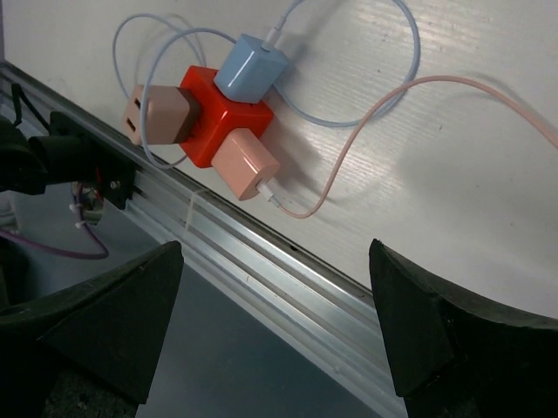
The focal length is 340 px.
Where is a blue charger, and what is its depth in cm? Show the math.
Location: (250, 70)
Endpoints: (233, 100), (264, 49)
Apparent span = sqrt((264 - 233)**2 + (100 - 49)**2) = 60 px
Physical span ~ 4.4 cm
Depth = focal length * physical span / apparent span = 340 * 4.4 / 60 = 24.9 cm
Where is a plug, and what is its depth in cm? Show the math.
Location: (242, 161)
Endpoints: (223, 141), (261, 184)
Apparent span = sqrt((261 - 223)**2 + (184 - 141)**2) = 57 px
Physical span ~ 4.5 cm
Depth = focal length * physical span / apparent span = 340 * 4.5 / 57 = 26.8 cm
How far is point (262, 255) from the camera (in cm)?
33.9
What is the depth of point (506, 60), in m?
0.20
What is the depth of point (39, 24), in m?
0.49
